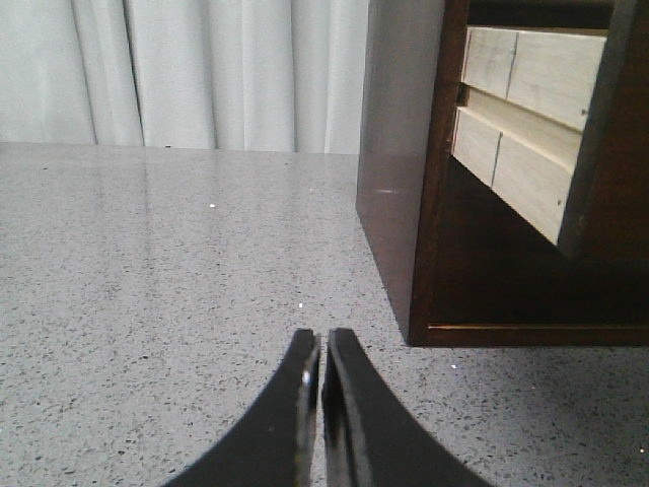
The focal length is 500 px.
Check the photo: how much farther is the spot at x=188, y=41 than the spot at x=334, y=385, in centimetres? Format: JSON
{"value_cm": 60.3}
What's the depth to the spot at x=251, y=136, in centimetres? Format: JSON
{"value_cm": 74.8}
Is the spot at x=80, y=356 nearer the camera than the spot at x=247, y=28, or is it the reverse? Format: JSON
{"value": "spot at x=80, y=356"}
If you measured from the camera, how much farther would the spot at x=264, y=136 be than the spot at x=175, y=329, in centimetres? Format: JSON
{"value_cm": 44.2}
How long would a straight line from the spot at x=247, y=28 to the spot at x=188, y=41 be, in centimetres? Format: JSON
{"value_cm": 8.6}
